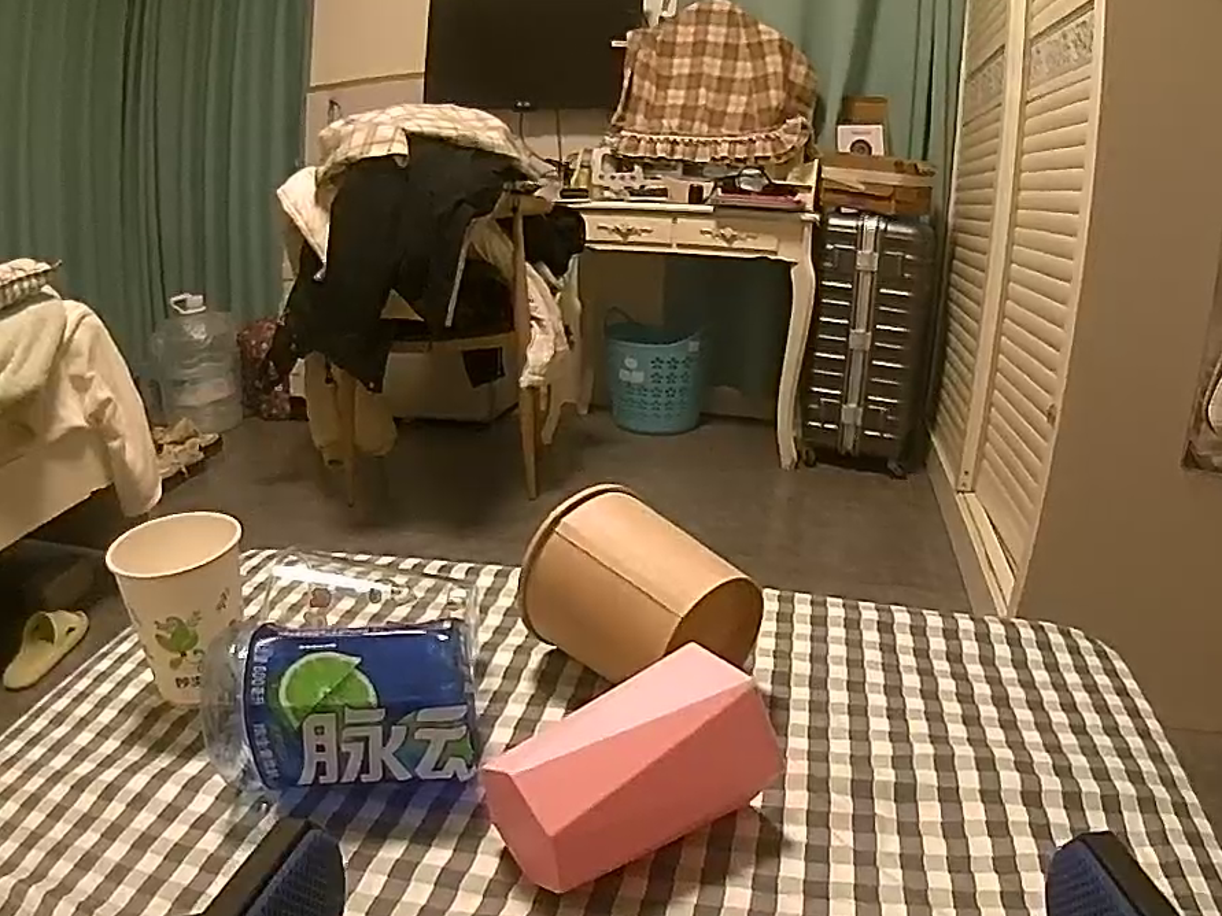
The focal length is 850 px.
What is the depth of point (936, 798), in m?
0.33
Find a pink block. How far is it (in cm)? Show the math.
Pixel: (680, 745)
Opposite edges: (507, 845), (763, 696)
Apparent size = √((763 - 507)² + (845 - 696)²) = 296 px
True size ≈ 10.4 cm
Depth = focal length · true size / apparent size = 850 · 10.4 / 296 = 29.9 cm
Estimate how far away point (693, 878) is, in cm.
29.2
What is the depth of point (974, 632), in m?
0.46
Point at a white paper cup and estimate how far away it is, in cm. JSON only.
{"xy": [177, 621], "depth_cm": 33.3}
